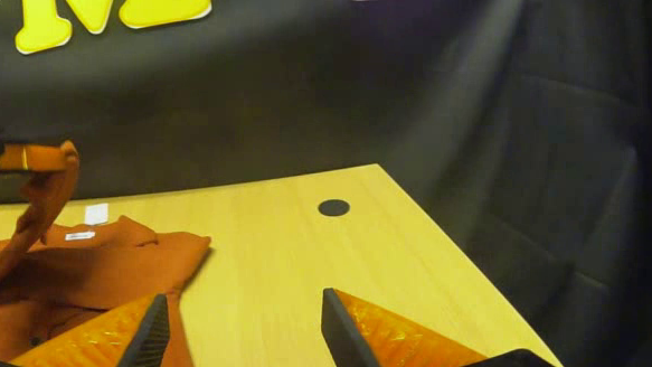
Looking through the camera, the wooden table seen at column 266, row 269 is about 471 millimetres away.
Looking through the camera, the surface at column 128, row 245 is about 498 millimetres away.
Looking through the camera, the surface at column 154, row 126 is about 574 millimetres away.
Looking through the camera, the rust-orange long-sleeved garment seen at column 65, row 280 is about 382 millimetres away.
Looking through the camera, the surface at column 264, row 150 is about 675 millimetres away.
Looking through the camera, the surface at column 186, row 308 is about 391 millimetres away.
